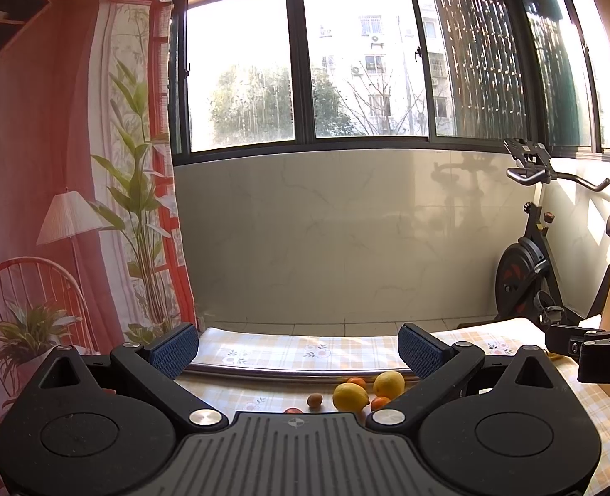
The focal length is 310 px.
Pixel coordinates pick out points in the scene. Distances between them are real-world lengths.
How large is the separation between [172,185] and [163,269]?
32.3 centimetres

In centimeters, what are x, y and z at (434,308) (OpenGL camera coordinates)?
(77.6, -35.9, -171.9)

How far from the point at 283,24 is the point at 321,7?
262mm

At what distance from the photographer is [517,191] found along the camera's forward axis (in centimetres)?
149.0

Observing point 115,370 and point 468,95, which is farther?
point 468,95

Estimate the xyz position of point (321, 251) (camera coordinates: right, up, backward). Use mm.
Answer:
(90, -18, -1720)

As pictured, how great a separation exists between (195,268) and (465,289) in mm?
1640

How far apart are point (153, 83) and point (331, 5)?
1266mm

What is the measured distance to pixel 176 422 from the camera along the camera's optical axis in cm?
5.9

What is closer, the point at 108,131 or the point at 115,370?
the point at 115,370

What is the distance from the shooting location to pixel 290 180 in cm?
164.9

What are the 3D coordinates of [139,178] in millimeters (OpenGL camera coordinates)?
(-561, 240, -936)

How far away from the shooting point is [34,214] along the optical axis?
0.553 m

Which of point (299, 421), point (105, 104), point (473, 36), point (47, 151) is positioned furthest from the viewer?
point (473, 36)

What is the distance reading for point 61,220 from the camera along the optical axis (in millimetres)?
642

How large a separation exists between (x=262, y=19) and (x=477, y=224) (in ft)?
5.881

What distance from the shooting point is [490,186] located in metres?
1.512

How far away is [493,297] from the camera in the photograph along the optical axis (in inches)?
65.05

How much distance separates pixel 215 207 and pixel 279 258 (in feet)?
1.552

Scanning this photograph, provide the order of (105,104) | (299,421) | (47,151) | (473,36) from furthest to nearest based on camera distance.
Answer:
(473,36), (105,104), (47,151), (299,421)

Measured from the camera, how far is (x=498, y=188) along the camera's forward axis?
1.508 metres

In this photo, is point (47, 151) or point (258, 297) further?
point (258, 297)

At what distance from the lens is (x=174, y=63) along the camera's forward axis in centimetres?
168.3
